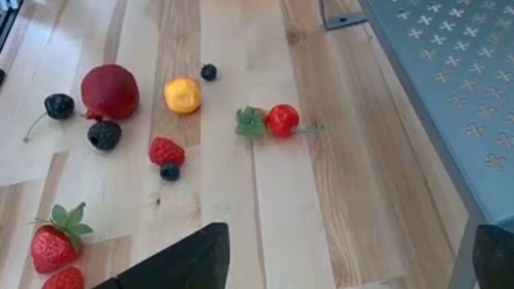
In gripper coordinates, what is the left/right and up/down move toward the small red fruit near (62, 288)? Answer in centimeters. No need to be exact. 17 cm left / 12 cm down
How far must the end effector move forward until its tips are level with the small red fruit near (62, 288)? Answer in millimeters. Approximately 143 mm
